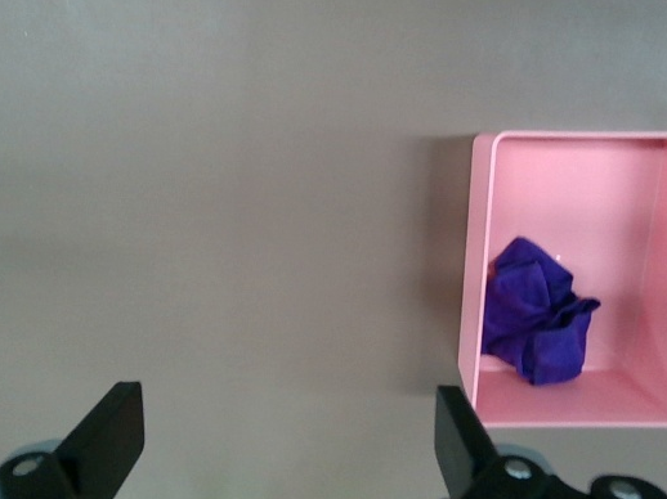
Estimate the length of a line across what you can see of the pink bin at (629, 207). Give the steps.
Real size ≈ 33.0 cm
Edges: (596, 424), (598, 132)
Size in the image = sqrt((598 - 596)^2 + (424 - 132)^2) = 292 px
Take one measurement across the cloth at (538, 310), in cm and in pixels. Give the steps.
Real size ≈ 14.9 cm
Edges: (520, 376), (553, 258)
Size in the image = sqrt((553 - 520)^2 + (376 - 258)^2) = 123 px
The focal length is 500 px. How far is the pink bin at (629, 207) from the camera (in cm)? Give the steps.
Depth = focal length * real size / size in the image = 500 * 33.0 / 292 = 56.5 cm
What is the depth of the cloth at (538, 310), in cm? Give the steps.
Depth = focal length * real size / size in the image = 500 * 14.9 / 123 = 60.6 cm
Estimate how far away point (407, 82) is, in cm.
55.8
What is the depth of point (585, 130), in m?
0.57
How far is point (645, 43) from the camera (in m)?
0.55
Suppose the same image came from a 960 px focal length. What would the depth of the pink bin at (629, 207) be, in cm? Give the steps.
Depth = focal length * real size / size in the image = 960 * 33.0 / 292 = 108.5 cm
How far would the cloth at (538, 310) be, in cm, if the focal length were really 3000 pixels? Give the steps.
Depth = focal length * real size / size in the image = 3000 * 14.9 / 123 = 363.4 cm
